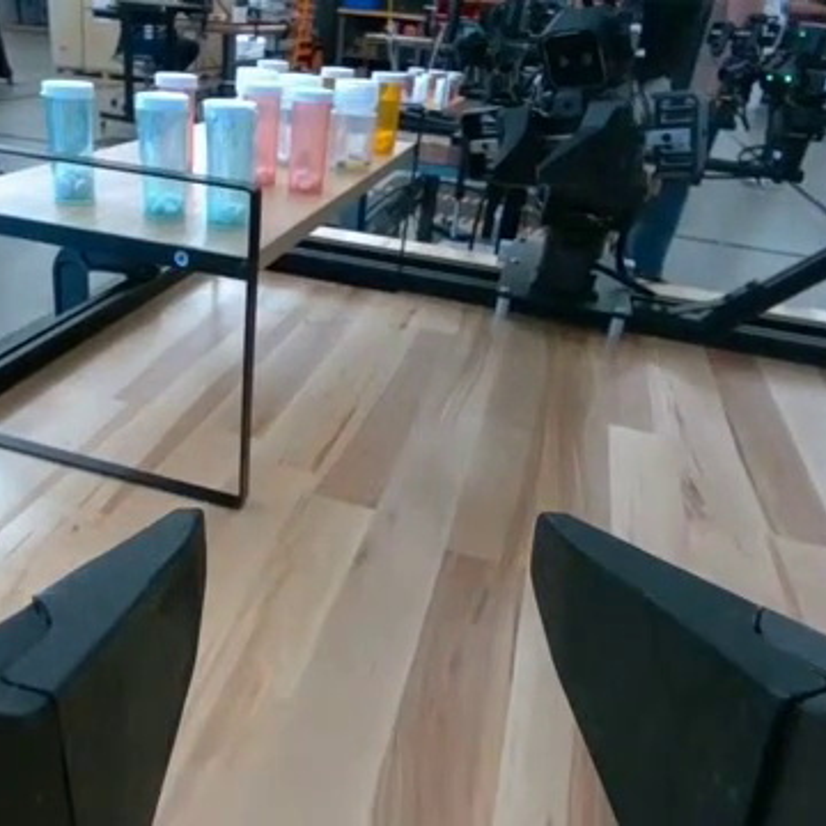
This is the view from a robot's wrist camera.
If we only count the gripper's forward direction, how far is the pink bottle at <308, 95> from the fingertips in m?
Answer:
About 0.39 m, forward only.
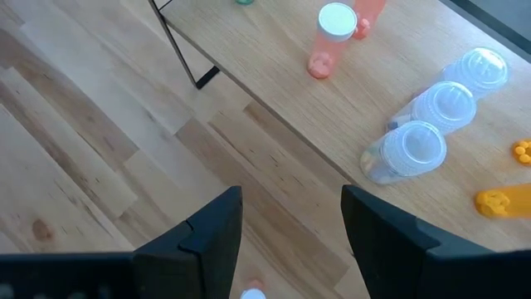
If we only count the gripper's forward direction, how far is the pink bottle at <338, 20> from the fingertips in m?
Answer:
About 0.10 m, forward only.
